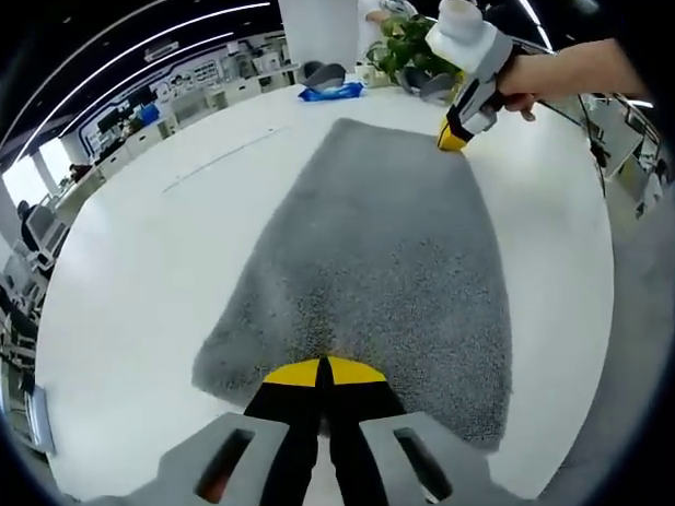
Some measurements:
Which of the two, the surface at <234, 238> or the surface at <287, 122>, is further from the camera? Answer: surface at <287, 122>
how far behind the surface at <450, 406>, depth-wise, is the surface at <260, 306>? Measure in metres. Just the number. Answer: 0.051
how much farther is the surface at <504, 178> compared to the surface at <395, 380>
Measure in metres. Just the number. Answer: 0.125
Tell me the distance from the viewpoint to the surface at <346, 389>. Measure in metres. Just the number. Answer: 0.078
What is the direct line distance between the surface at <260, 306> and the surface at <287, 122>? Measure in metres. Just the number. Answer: 0.411
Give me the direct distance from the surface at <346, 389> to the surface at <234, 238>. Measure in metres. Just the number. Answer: 0.171
